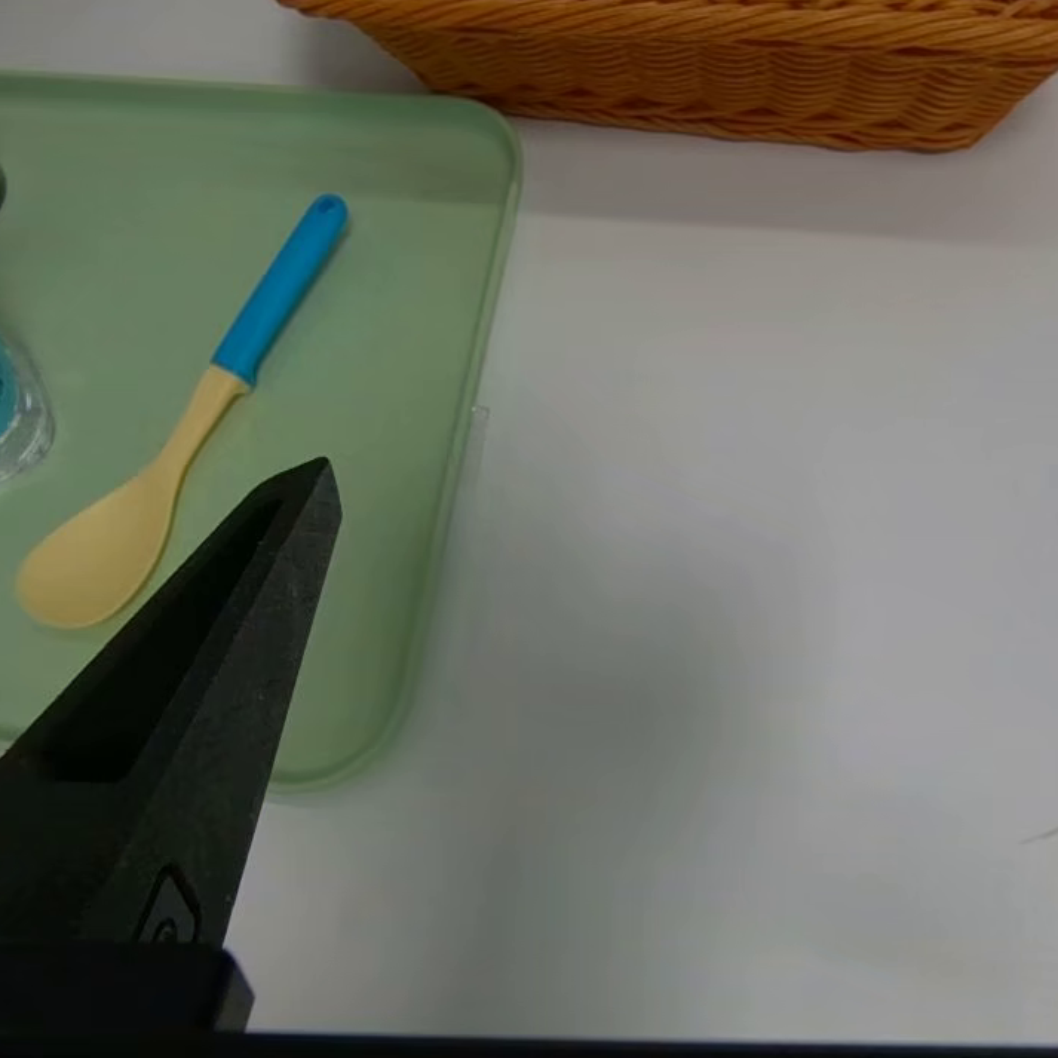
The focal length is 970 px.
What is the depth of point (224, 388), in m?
0.337
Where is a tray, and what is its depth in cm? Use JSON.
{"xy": [168, 172], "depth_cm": 38.9}
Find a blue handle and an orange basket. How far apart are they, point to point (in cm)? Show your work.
Blue handle: pixel (287, 281), depth ~ 34.5 cm
Orange basket: pixel (846, 69), depth ~ 31.9 cm
Difference across the image ~ 20.5 cm
Depth difference = 34.5 - 31.9 = 2.6 cm
Distance = sqrt(difference across the image**2 + depth difference**2) = sqrt(20.5**2 + 2.6**2) = 20.7 cm
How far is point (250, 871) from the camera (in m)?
0.292
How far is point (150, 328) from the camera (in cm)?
36.2
